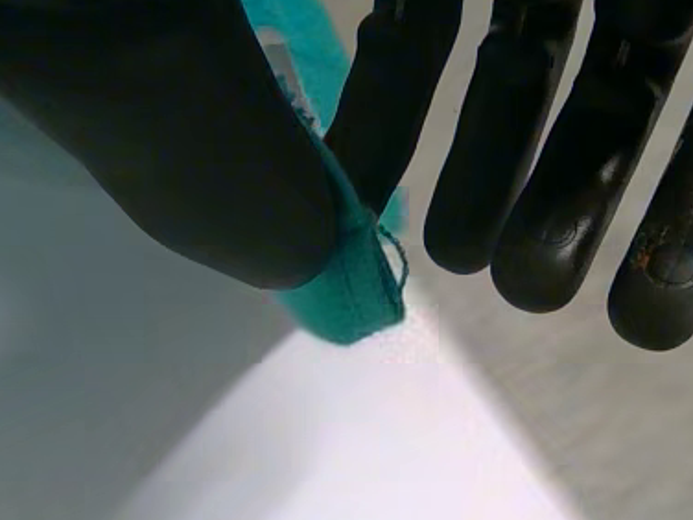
Estimate the real-world distance between the spot at pixel (539, 443) and the spot at pixel (131, 279). Roughly is fine. Answer in a sentence. The vector from the spot at pixel (539, 443) to the spot at pixel (131, 279) has a length of 42 centimetres.
What distance is the spot at pixel (275, 384) from the camera at? Roughly is fine. Answer in a sentence. Judging by eye, the spot at pixel (275, 384) is 40 centimetres from the camera.
Which is the closer of the two, the spot at pixel (539, 443) or the spot at pixel (279, 458)? Answer in a sentence. Between the spot at pixel (539, 443) and the spot at pixel (279, 458), the one closer to the camera is the spot at pixel (279, 458).
Is the spot at pixel (17, 367) nearer to the camera than the spot at pixel (459, 388), or the other way round? Answer in a sentence. In this photo, of the spot at pixel (459, 388) and the spot at pixel (17, 367), the one closer to the camera is the spot at pixel (17, 367).
Work out how far the spot at pixel (166, 508) is from the camera's viewpoint. Roughly is fine. Use a full sentence. The distance between the camera and the spot at pixel (166, 508) comes out to 29 centimetres.
what's the real distance the spot at pixel (459, 388) to the spot at pixel (17, 367)
Roughly is fine. Answer in a sentence. The spot at pixel (459, 388) and the spot at pixel (17, 367) sit about 38 centimetres from each other.
